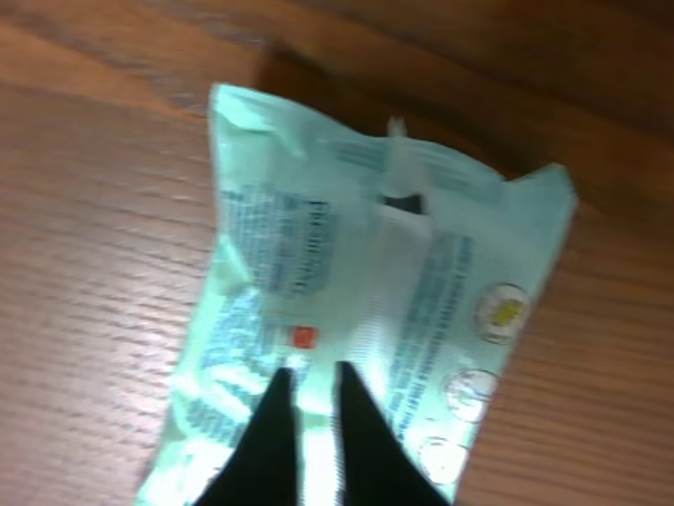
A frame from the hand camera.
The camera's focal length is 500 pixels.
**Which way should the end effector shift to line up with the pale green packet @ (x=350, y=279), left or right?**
right

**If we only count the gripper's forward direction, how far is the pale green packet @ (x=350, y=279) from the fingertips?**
3.0 centimetres

